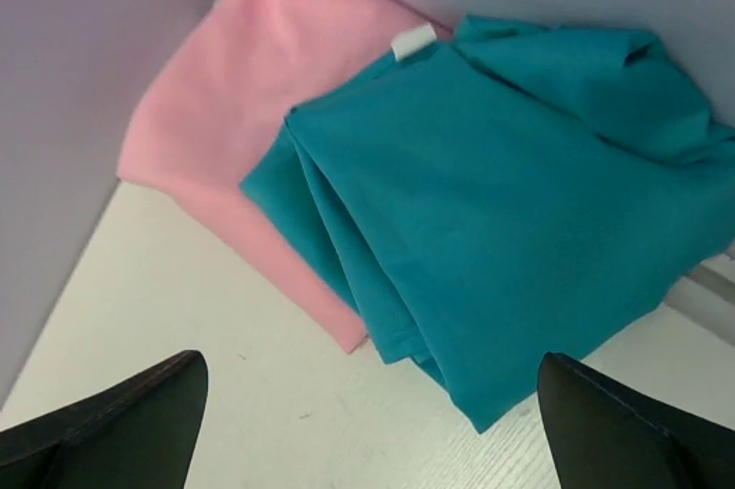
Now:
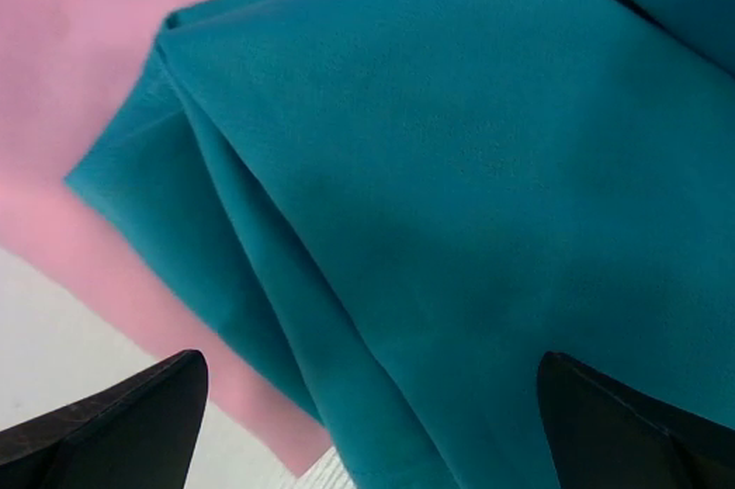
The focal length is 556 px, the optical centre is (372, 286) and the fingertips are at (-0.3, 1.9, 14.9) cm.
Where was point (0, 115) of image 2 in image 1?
[210, 156]
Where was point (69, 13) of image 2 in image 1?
[244, 108]
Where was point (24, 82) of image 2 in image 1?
[221, 140]
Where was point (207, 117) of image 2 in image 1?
[307, 150]
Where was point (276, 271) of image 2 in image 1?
[338, 231]
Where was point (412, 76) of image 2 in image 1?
[408, 127]
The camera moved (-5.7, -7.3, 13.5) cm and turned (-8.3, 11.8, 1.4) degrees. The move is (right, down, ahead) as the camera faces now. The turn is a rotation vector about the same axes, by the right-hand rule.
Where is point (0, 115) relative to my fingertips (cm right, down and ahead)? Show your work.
Match in image 1: (210, 156)
Lens distortion: small
With the camera's turn undone = (210, 156) rotated by (8.3, -11.8, -1.4) degrees = (59, 57)
Parallax in x = 59 - 0 = 59 px
Pixels from centre = 59 - 372 = -313 px
Depth = (focal length · move right - pixels from centre · move ahead) / parallax = (556 · (-5.7) - (-313) · 13.5) / 59 = (-3169.2 - (-4225.5)) / 59 = 1056.3 / 59 = 17.9 cm
Right of the camera ≈ -12.1 cm
Down from the camera ≈ -5.6 cm
Offset = (right, down, depth) - fingertips = (-12.1, -5.6, 17.9) - (-0.3, 1.9, 14.9) = (-11.8, -7.5, 3.0) cm
Is that point where the fingertips would close? no
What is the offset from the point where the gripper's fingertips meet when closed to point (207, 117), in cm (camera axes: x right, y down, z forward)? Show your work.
Match in image 1: (307, 150)
Lens distortion: small
With the camera's turn undone = (307, 150) rotated by (8.3, -11.8, -1.4) degrees = (175, 55)
Parallax in y = 55 - 117 = -62 px
Pixels from centre = 55 - 286 = -231 px
Depth = (focal length · move down - pixels from centre · move ahead) / parallax = (556 · (-7.3) - (-231) · 13.5) / (-62) = (-4058.8 - (-3118.5)) / (-62) = -940.3 / (-62) = 15.2 cm
Right of the camera = (x - centre x) · depth / focal length = (207 - 372) · 15.2 / 556 = -4.5 cm
Down from the camera = (y - centre y) · depth / focal length = (117 - 286) · 15.2 / 556 = -4.6 cm
Offset = (right, down, depth) - fingertips = (-4.5, -4.6, 15.2) - (-0.3, 1.9, 14.9) = (-4.2, -6.5, 0.3) cm
Is that point where the fingertips would close? no
